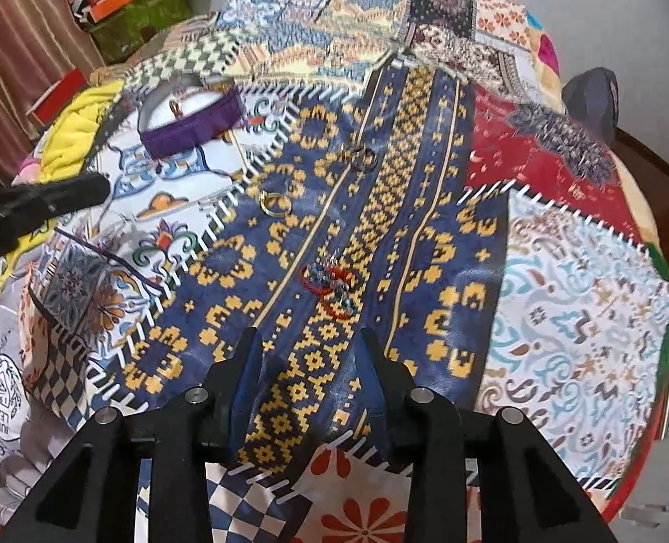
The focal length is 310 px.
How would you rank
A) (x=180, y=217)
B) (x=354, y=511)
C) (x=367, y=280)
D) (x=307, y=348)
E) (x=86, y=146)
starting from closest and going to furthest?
(x=354, y=511) → (x=307, y=348) → (x=367, y=280) → (x=180, y=217) → (x=86, y=146)

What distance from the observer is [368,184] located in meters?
0.213

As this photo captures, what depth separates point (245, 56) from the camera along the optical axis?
268 millimetres

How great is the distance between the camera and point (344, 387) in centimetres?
14.4

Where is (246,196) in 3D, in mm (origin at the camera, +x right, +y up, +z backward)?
(-60, 52, -203)

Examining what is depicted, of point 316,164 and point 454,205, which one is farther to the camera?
point 316,164

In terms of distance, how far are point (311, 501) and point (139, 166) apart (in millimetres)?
281

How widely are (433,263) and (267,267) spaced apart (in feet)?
0.304

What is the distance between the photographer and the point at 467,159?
20.0cm

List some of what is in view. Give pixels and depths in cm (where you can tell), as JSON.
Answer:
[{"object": "quilt", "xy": [563, 281], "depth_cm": 11.4}, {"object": "gold ring", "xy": [275, 204]}, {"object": "red beaded bracelet", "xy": [331, 289]}]

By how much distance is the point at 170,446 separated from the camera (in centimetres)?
5.6

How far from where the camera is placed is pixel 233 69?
26.6 cm

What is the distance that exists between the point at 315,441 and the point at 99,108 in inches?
24.91

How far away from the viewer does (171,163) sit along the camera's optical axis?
8.82 inches

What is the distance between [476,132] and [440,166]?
53 millimetres

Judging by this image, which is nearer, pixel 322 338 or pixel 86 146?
pixel 322 338

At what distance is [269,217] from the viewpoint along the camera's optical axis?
0.195 meters

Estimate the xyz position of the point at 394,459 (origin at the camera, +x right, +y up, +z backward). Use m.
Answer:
(0.017, -0.050, -0.069)
